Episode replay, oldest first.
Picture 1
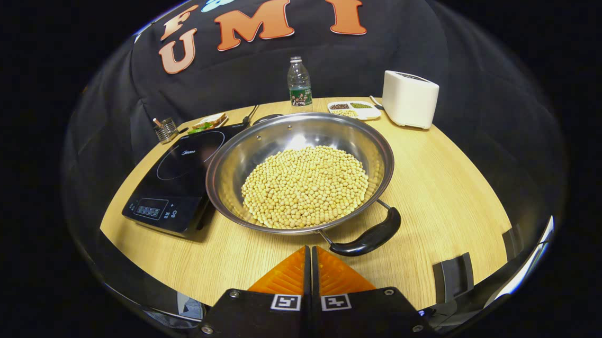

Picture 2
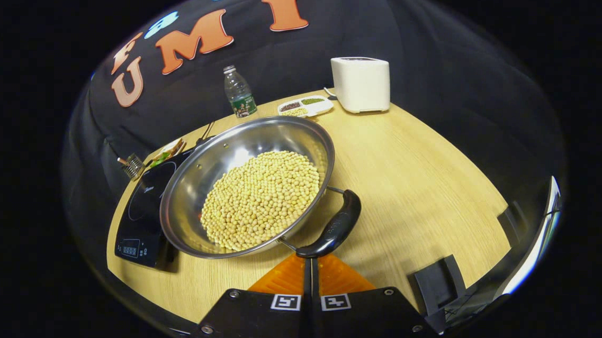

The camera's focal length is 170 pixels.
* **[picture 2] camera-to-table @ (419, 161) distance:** 226 mm
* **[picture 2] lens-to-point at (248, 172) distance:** 273 mm
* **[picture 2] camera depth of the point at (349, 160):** 266 mm
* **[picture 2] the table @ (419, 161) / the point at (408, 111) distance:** 649 mm
